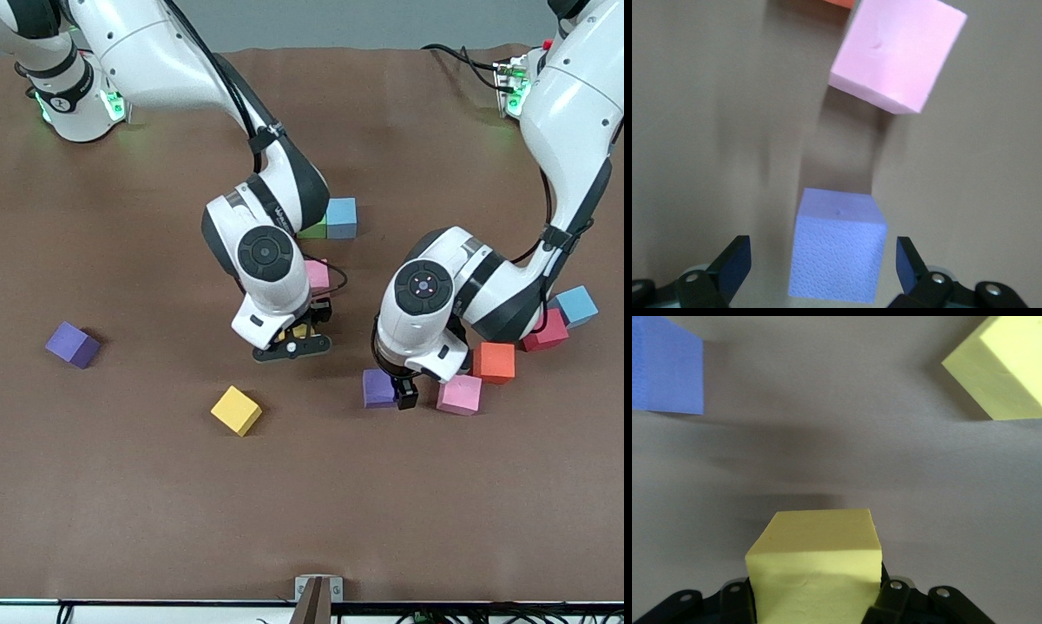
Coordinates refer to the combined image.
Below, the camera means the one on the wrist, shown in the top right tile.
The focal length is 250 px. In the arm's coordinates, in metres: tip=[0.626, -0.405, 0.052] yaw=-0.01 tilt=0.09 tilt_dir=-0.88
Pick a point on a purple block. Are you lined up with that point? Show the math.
Purple block: pixel (837, 253)
Going straight down, the gripper lands at: (823, 250)
Gap right in the image: about 0.009 m
Gap up in the image: about -0.003 m
Image right, in the arm's axes = (cos(yaw), sin(yaw)) = (cos(-0.01), sin(-0.01)) = (1.000, -0.010)
Image up, in the arm's axes = (-sin(yaw), cos(yaw)) = (0.010, 1.000)
Move = gap right * image right + gap up * image up = 0.009 * (1.000, -0.010) + (-0.003) * (0.010, 1.000) = (0.009, -0.003) m
Target = tip + move = (0.626, -0.405) + (0.009, -0.003) = (0.635, -0.408) m
Length of the move = sqrt(0.009^2 + (-0.003)^2) = 0.009 m
Lined up (within 0.02 m)? 0.009 < 0.02, so yes
